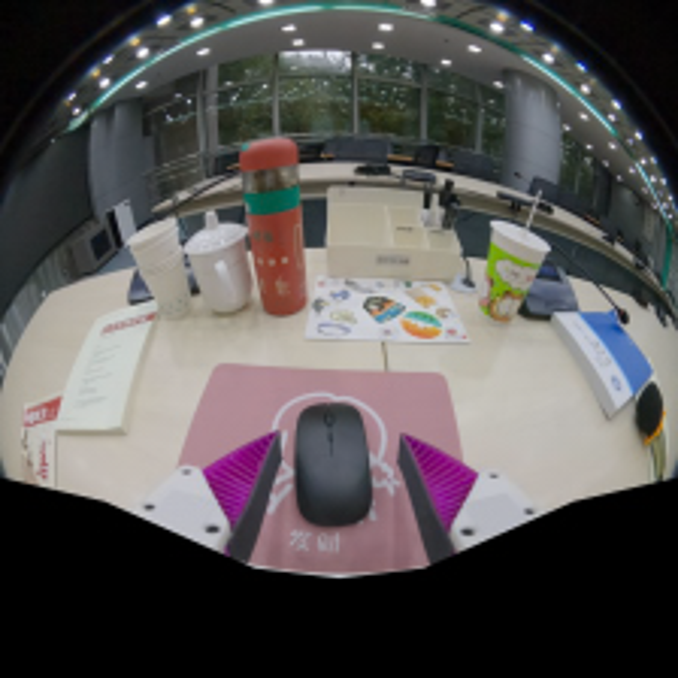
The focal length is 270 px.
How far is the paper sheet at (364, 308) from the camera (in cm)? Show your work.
Real size ≈ 20.8 cm
Opposite edges: (311, 306), (456, 313)
Apparent size = √((456 - 311)² + (313 - 306)²) = 145 px
Distance from the camera = focal length · real size / apparent size = 270 · 20.8 / 145 = 38.7 cm
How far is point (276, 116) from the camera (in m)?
3.27
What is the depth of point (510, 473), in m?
0.18
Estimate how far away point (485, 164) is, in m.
2.35
